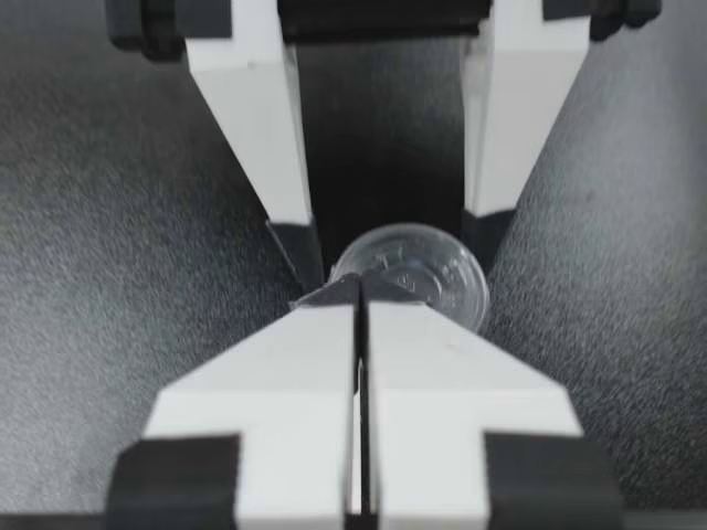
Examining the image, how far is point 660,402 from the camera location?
0.211 meters

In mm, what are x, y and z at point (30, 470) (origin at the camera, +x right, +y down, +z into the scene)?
(-93, 57, 205)

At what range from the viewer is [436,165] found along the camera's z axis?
9.61 inches

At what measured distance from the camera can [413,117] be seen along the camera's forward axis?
0.252 m

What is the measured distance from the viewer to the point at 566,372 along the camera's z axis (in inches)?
8.49

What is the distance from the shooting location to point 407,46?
0.867 ft

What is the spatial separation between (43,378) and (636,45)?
0.781 feet

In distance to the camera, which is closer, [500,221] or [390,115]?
[500,221]

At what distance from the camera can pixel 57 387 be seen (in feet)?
0.707

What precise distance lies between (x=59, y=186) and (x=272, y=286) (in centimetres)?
8.4

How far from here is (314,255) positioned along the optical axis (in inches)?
7.25

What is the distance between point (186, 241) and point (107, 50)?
8.8cm

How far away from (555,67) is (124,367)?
151 mm

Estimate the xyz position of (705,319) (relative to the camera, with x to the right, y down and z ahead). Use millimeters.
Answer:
(112, 14, 221)

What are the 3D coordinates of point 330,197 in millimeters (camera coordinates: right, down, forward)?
(-7, -27, 240)

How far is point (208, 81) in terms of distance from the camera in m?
0.151

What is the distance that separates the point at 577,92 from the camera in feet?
0.839

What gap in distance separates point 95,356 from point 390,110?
0.429 ft

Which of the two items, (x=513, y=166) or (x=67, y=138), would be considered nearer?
(x=513, y=166)

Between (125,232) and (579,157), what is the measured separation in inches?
6.20

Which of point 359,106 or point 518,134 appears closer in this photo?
point 518,134
